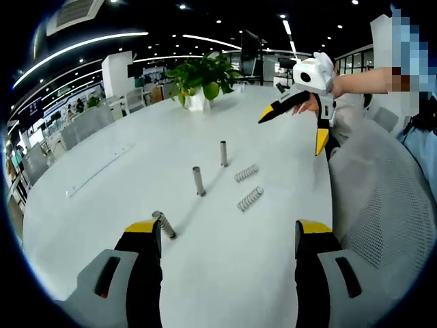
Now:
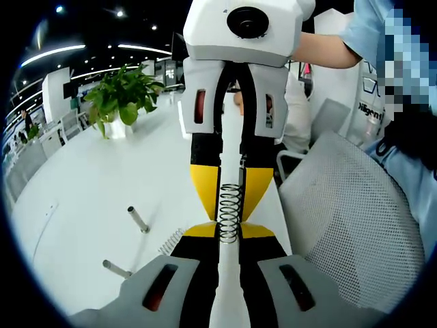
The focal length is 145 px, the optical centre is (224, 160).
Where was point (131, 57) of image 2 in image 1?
[196, 46]
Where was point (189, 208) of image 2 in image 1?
[261, 159]
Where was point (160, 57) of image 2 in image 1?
[225, 50]
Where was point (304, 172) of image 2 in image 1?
[346, 149]
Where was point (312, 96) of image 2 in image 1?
[370, 105]
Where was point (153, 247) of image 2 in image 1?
[229, 177]
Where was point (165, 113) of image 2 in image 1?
[237, 98]
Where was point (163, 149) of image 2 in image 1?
[240, 122]
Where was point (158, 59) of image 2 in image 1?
[223, 51]
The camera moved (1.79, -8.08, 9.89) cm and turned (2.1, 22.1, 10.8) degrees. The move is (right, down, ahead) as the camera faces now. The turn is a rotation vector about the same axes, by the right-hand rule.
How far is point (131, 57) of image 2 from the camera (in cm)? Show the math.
Match in image 1: (196, 46)
Lens distortion: too large to triangulate
Depth by eye ~ 382.5 cm
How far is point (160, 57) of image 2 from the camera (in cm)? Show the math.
Match in image 1: (225, 50)
Lens distortion: too large to triangulate
Depth by eye ~ 443.8 cm
